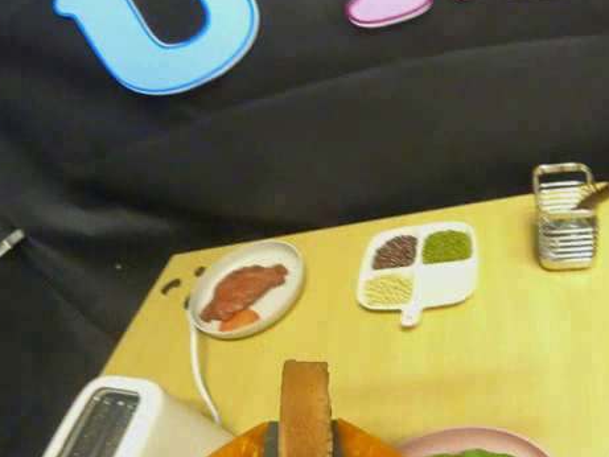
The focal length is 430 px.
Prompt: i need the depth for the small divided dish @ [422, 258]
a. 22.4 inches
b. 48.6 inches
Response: a.

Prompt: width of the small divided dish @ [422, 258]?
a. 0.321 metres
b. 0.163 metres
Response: b.

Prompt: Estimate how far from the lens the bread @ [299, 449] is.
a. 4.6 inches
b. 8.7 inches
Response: a.

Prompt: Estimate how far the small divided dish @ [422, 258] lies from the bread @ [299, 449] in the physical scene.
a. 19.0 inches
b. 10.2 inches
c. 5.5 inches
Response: a.

